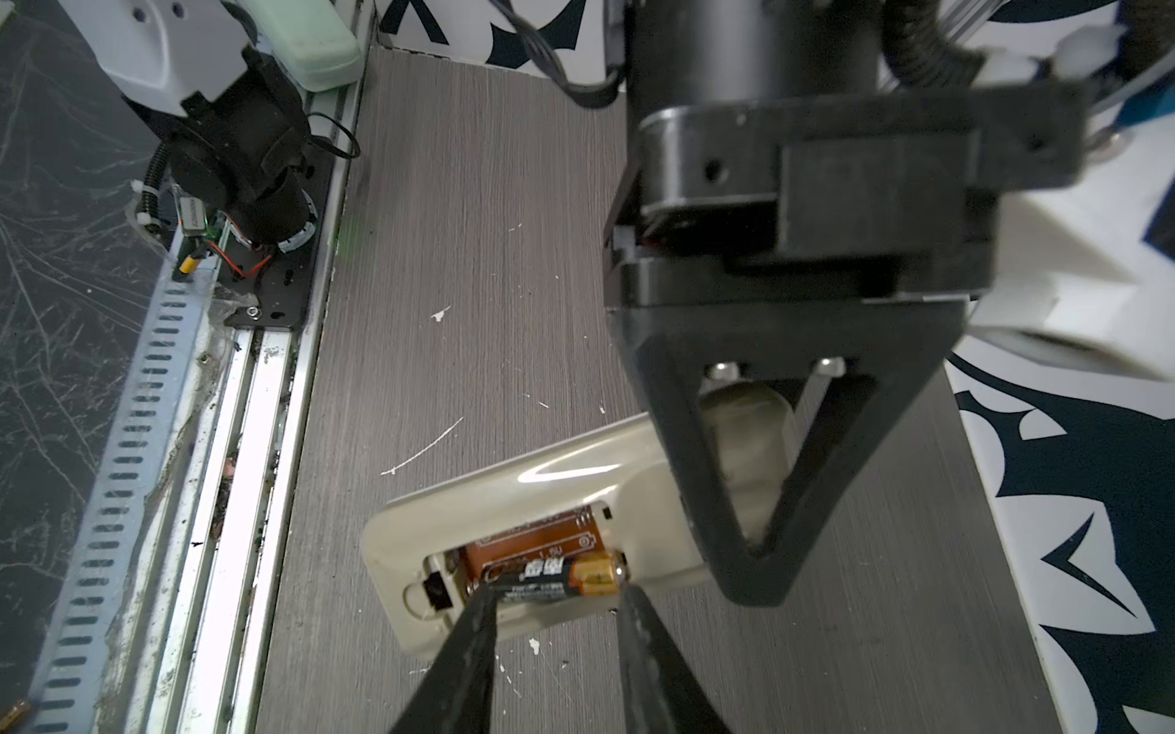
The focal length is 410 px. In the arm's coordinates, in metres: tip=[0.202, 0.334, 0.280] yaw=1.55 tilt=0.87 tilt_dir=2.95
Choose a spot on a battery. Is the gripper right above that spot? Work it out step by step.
Battery: at (532, 587)
Spot straight below the gripper: (532, 591)
Error right in the image ≈ 0.000 m
Error up in the image ≈ 0.002 m
Image right, in the arm's axes = (cos(yaw), sin(yaw)) = (cos(1.55), sin(1.55)) = (0.021, 1.000)
Image up, in the arm's axes = (-sin(yaw), cos(yaw)) = (-1.000, 0.021)
Move = error right * image right + error up * image up = 0.000 * (0.021, 1.000) + 0.002 * (-1.000, 0.021) = (-0.002, 0.000) m
Target = tip + move = (0.202, 0.334) + (-0.002, 0.000) = (0.200, 0.334) m
Distance to move = sqrt((-0.002)^2 + 0.000^2) = 0.002 m
Lined up (within 0.02 m)? 0.002 < 0.02, so yes
